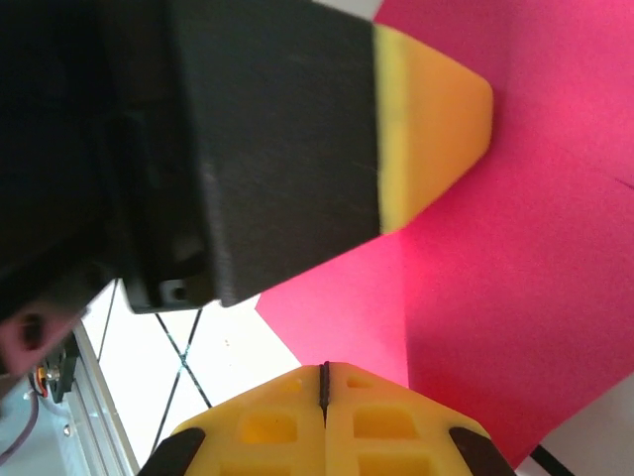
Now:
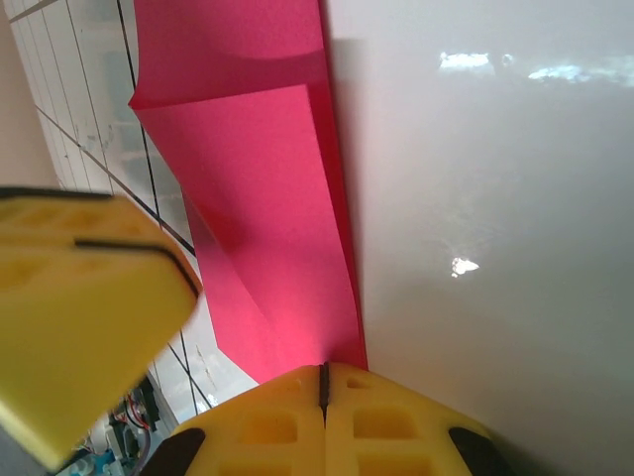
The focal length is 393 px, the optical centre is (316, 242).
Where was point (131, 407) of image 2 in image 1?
[37, 369]
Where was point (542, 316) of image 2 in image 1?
out of view
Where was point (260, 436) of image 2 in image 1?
moved
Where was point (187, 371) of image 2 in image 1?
[182, 355]
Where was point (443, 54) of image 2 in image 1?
out of view
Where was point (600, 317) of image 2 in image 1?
out of view
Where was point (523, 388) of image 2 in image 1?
out of view
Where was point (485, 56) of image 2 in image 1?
out of view
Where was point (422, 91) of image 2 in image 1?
out of view
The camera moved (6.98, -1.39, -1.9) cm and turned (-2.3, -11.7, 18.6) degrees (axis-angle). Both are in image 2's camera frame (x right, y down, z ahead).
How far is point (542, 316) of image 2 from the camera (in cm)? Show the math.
Same point in image 1: out of view, so can't triangulate
Depth by eye ≈ 5.0 cm
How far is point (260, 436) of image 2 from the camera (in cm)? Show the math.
Same point in image 1: it moved, so can't triangulate
Depth by eye ≈ 7.2 cm
